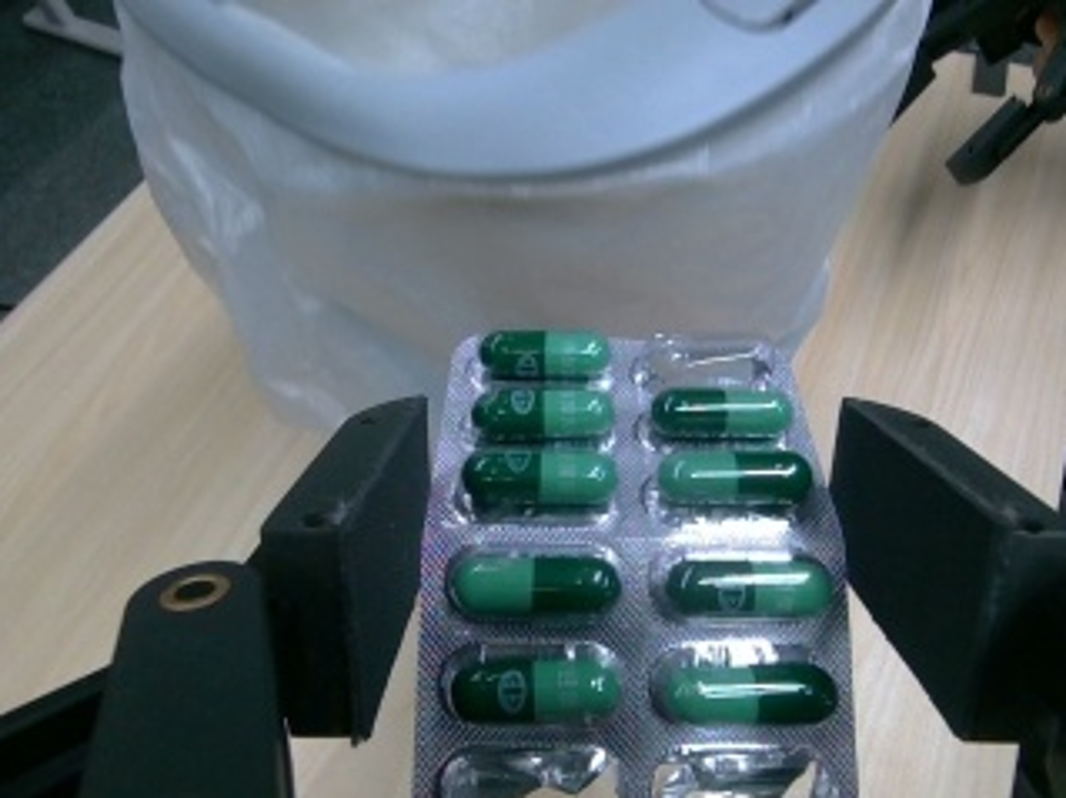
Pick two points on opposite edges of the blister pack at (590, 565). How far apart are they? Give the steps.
True size ≈ 5.4 cm
Edge pixels: (422, 565), (843, 565)
Apparent size = 843 - 422 = 421 px
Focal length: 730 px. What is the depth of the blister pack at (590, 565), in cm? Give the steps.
Depth = focal length × true size / apparent size = 730 × 5.4 / 421 = 9.4 cm
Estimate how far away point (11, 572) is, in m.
0.37
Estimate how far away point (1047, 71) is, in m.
0.33
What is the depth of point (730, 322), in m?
0.20
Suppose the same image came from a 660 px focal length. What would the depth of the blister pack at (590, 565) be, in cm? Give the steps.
Depth = focal length × true size / apparent size = 660 × 5.4 / 421 = 8.5 cm
